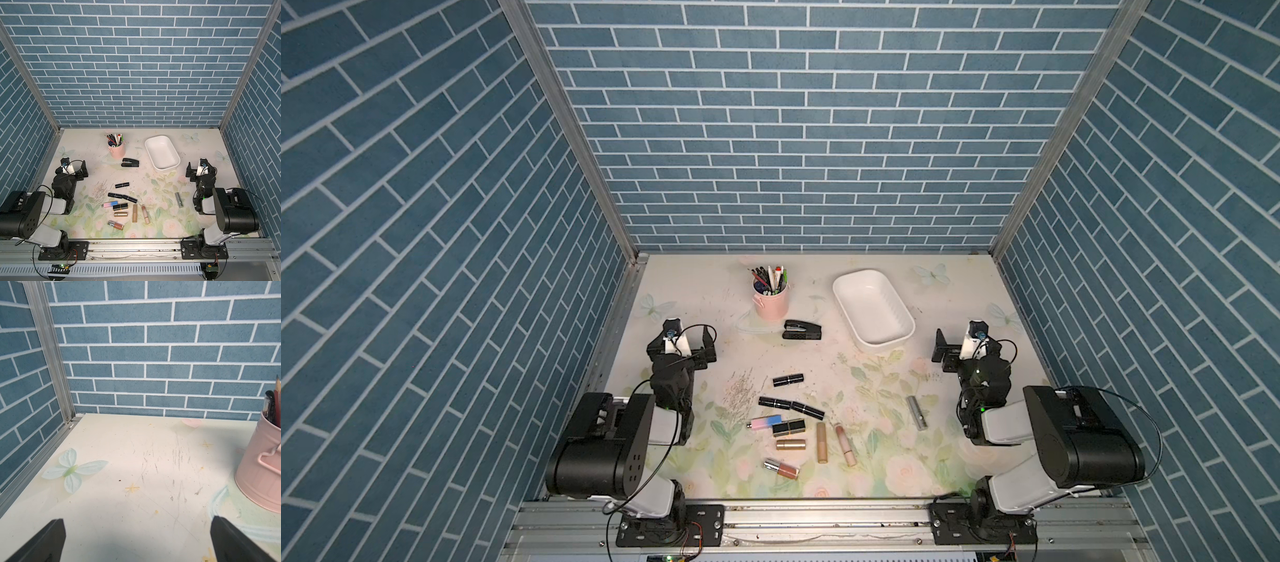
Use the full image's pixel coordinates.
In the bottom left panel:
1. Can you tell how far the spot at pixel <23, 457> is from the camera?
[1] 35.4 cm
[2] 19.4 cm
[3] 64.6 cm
1
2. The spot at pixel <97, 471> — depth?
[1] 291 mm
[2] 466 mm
1
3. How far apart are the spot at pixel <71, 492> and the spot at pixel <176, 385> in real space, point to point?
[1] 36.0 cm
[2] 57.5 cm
1
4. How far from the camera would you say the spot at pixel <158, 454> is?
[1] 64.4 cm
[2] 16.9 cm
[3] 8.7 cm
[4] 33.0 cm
4
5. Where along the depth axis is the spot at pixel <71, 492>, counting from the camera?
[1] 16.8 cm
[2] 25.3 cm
2
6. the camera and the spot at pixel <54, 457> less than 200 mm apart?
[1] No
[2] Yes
1
